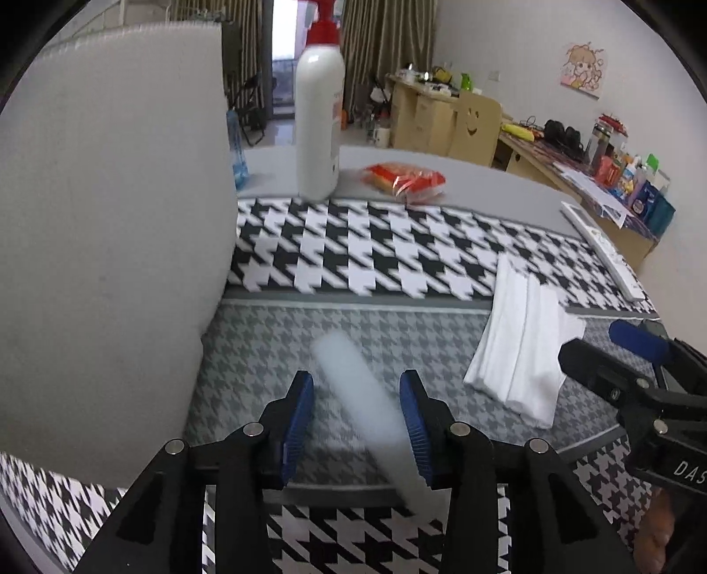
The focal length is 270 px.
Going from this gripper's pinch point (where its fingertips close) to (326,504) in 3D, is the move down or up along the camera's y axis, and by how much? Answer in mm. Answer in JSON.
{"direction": "down", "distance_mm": 54}

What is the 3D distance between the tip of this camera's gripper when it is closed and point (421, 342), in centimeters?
4.8

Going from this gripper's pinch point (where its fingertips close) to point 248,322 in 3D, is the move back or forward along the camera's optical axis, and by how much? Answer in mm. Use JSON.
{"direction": "forward", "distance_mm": 24}

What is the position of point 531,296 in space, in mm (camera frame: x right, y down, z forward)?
(132, -8, 174)

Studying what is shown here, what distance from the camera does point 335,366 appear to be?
141 millimetres

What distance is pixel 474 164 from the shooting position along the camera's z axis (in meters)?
0.36

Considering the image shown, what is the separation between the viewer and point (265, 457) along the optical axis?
0.07 m

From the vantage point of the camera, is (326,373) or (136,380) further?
(326,373)

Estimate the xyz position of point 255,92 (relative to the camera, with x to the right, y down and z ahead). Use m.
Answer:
(-1.169, -2.497, 2.262)

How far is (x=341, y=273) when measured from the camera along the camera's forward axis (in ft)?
0.61

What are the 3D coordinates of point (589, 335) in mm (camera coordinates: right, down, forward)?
(202, 24, 170)

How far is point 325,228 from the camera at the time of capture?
216mm

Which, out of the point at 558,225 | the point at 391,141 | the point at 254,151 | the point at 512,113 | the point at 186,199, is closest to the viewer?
the point at 186,199

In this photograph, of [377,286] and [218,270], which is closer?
[218,270]

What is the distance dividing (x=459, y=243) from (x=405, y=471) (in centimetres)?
18.5

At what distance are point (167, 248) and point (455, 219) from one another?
0.791 ft

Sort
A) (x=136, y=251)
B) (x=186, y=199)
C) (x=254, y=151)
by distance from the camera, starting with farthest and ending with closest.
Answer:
(x=254, y=151) → (x=186, y=199) → (x=136, y=251)

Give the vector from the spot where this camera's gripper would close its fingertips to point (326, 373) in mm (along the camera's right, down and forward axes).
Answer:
(-15, 0, 9)

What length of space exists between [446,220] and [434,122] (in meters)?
1.50

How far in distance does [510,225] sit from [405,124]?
234.7cm

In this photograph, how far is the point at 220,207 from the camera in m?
0.14

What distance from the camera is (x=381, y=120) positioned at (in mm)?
2261

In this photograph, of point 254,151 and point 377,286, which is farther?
point 254,151

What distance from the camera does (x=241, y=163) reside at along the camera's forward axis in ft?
0.80

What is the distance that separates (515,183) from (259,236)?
379mm

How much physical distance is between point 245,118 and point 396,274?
3.34 m

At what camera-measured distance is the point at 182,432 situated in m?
0.11
